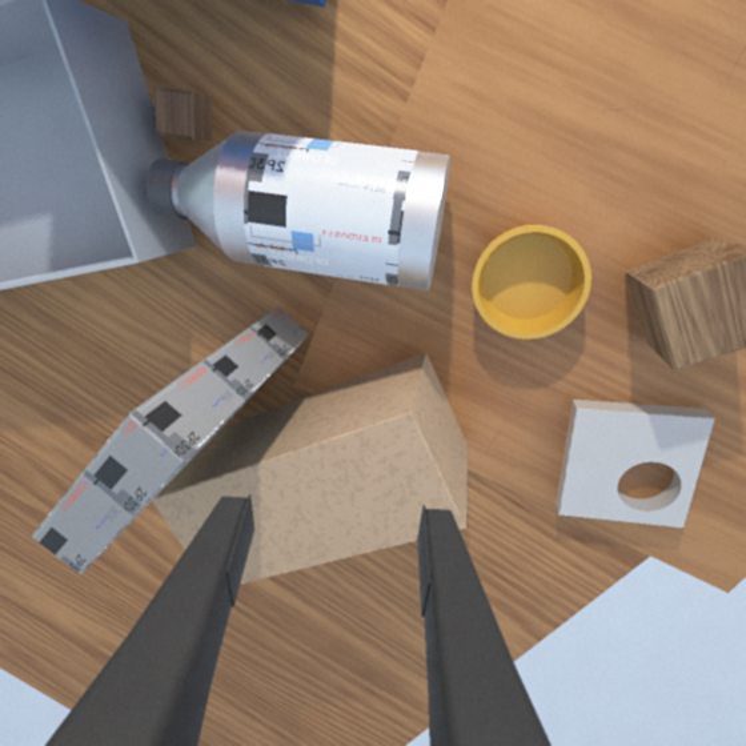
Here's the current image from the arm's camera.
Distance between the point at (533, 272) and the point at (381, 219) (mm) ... 105
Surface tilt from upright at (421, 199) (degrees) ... 66
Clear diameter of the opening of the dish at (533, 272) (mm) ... 55
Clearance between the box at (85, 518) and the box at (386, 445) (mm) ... 5
